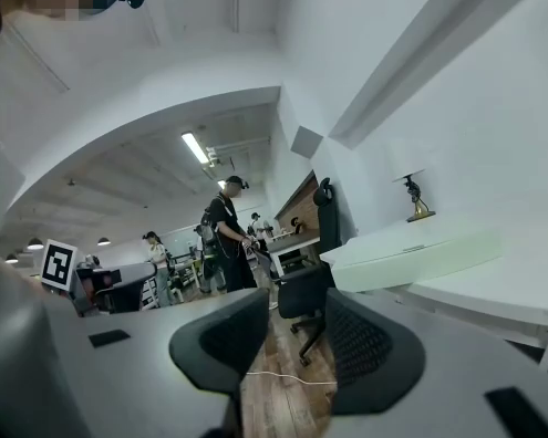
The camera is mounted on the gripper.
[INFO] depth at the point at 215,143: 3.43m.
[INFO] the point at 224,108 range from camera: 1.41m.
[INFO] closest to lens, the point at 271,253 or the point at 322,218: The point at 322,218.
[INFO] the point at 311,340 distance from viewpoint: 0.97m.
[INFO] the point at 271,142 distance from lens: 3.18m.
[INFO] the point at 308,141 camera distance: 1.26m.
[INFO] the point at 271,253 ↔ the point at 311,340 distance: 0.86m.
